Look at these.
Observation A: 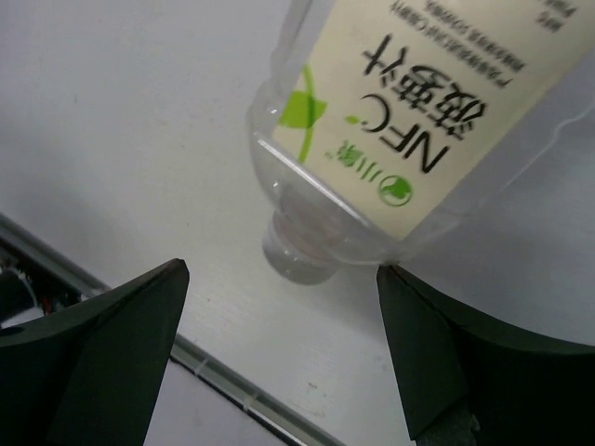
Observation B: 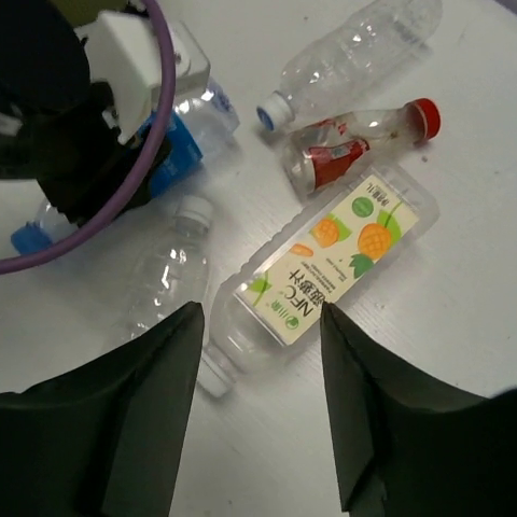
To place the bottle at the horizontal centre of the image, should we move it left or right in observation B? left
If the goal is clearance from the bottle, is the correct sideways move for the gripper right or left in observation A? left
